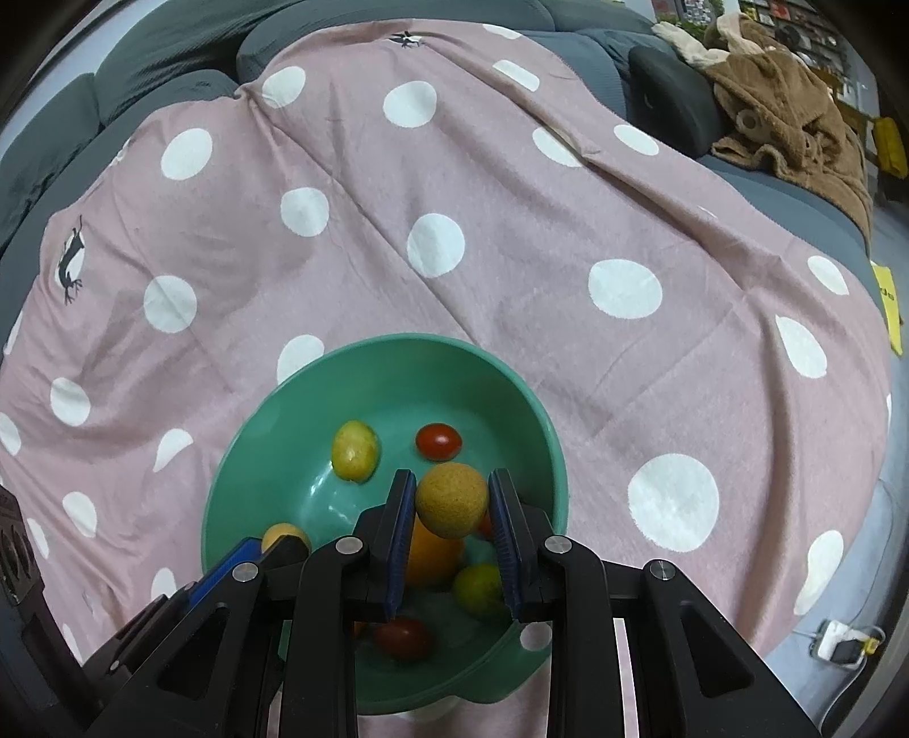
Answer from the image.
- Hey, how wide's the yellow-green fruit at <354, 451>? Tell me briefly.
- About 3.5 cm.
- Find the real distance, not the image one, between the pink cloth at <511, 198> and the green bowl at <511, 374>. Tell me briefly.
- About 23.6 cm apart.
- What's the depth to the rough tan-yellow fruit at <451, 500>? Tell me briefly.
- The rough tan-yellow fruit at <451, 500> sits about 10.8 cm away.
- Nearer to camera: the green bowl at <511, 374>, or the pink cloth at <511, 198>? Tell me briefly.
- That would be the green bowl.
